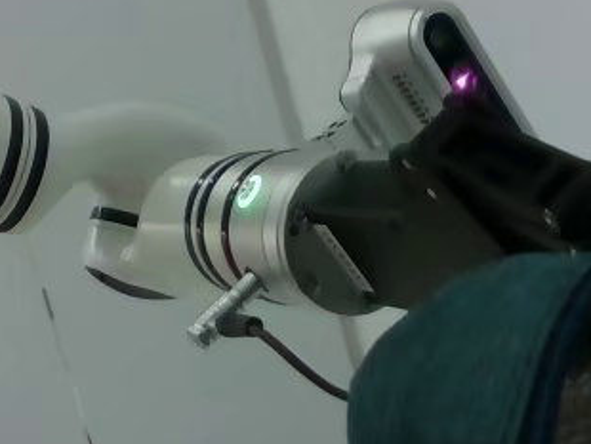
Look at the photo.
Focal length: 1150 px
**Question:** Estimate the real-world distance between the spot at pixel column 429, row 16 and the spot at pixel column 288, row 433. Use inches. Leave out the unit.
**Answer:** 42.9

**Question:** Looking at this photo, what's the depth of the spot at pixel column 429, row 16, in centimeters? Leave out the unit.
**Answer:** 40.2

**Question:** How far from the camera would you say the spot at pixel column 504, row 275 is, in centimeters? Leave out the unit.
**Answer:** 22.8

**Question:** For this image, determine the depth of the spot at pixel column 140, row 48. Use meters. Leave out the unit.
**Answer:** 1.421

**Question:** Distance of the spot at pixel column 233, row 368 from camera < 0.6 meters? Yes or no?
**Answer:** no

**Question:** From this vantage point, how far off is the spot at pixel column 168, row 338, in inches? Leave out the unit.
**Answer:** 55.5

